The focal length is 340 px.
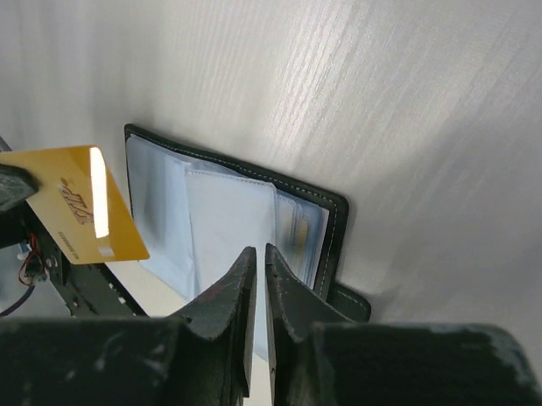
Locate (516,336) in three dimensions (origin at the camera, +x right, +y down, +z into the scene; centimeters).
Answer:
(7.9, 4.3, 11.0)

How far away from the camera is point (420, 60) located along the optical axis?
0.106 meters

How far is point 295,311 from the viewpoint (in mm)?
80

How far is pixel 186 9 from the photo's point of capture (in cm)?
16.2

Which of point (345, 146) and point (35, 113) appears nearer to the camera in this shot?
point (345, 146)

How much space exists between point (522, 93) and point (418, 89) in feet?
0.090

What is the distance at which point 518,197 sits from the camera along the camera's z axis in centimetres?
9.9

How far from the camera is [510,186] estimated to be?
0.100 m

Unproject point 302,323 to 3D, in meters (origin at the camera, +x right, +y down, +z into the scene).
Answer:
(0.007, 0.025, 0.072)

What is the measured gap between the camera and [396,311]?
135 millimetres

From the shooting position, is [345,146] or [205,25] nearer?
[345,146]

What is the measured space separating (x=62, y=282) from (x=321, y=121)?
0.380m

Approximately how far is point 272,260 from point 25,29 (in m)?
0.303

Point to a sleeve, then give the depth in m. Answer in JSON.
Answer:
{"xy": [296, 230], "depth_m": 0.150}

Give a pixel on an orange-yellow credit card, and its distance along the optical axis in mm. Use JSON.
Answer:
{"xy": [77, 202], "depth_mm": 190}

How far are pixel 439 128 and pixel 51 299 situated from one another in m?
0.513

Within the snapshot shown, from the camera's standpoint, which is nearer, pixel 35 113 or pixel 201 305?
pixel 201 305

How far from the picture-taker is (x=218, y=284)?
0.325ft

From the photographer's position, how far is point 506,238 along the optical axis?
0.341 ft
